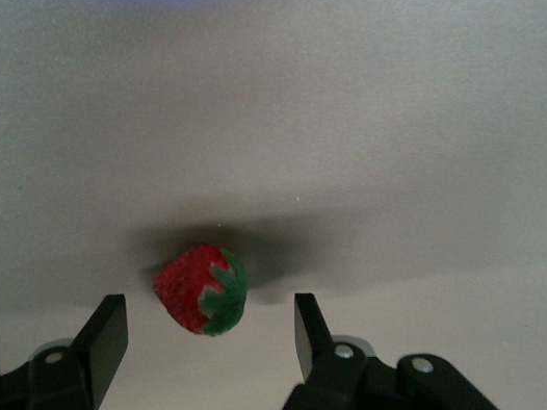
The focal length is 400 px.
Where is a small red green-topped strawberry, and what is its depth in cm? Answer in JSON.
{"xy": [203, 290], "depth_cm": 14.2}
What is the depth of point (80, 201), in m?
0.151
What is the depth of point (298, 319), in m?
0.142
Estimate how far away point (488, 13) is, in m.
0.120
